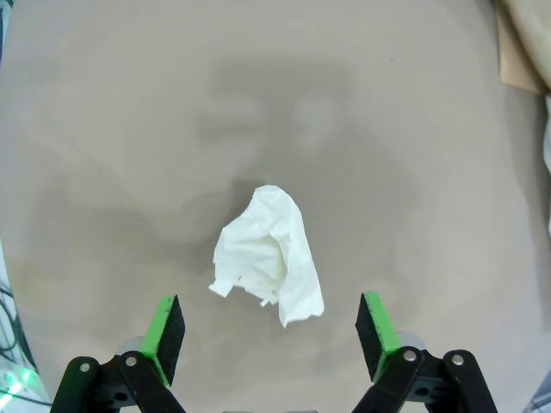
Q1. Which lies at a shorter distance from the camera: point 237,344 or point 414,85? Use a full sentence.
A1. Of point 237,344 and point 414,85, nearest the camera position is point 414,85.

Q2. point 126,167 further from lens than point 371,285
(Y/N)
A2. N

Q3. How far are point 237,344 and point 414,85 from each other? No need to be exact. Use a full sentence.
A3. The actual distance between point 237,344 and point 414,85 is close to 21 cm.

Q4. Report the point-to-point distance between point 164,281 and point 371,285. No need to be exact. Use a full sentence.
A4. Measured point to point, point 164,281 and point 371,285 are 14 cm apart.

